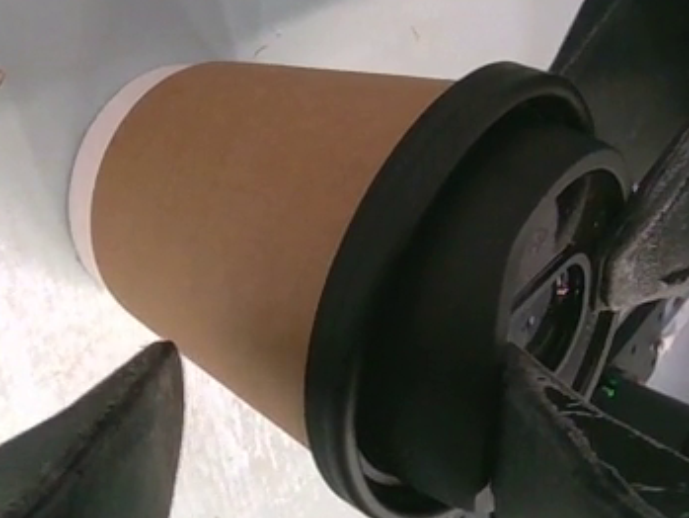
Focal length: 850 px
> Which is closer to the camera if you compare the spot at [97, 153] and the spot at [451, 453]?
the spot at [451, 453]
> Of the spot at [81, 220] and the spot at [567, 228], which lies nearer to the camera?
the spot at [567, 228]
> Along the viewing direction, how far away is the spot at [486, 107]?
about 0.130 meters
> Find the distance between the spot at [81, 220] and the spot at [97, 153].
about 0.016 meters
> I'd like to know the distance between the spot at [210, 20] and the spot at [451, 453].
about 0.125 meters
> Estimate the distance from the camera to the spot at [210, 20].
about 0.205 meters
